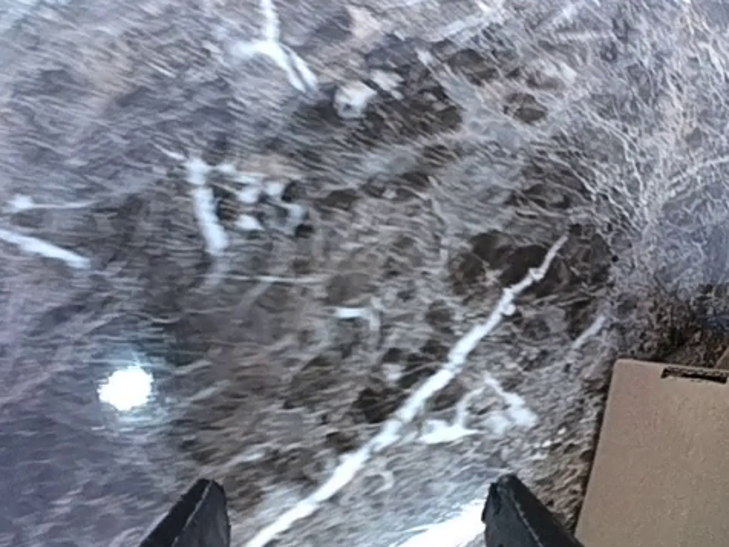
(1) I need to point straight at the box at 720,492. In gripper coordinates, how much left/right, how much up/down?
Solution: Go 10.1 cm right and 2.5 cm down.
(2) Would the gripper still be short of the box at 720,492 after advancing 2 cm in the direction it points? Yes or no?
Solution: No
